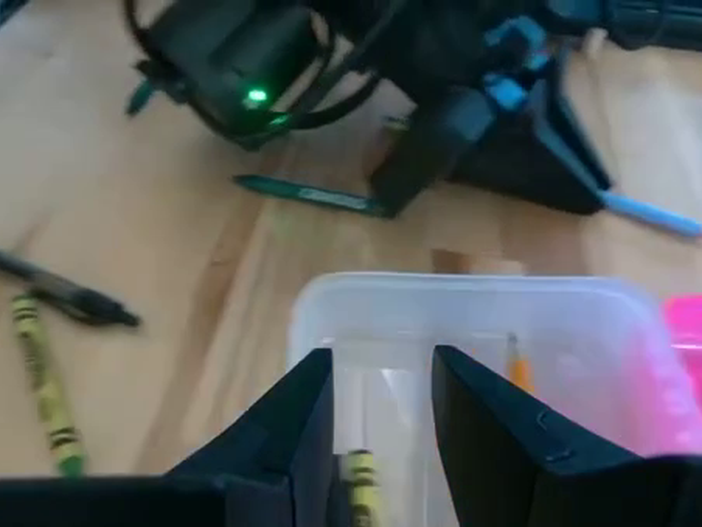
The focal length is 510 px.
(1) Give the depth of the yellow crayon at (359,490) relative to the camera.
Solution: 17.2 cm
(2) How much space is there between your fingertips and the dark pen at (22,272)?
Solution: 18.6 cm
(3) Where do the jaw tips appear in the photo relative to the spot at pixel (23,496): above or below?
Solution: above
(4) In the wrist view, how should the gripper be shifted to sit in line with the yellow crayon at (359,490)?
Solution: 0.1 cm left, 7.1 cm down
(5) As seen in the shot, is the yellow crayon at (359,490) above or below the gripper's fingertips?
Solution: below
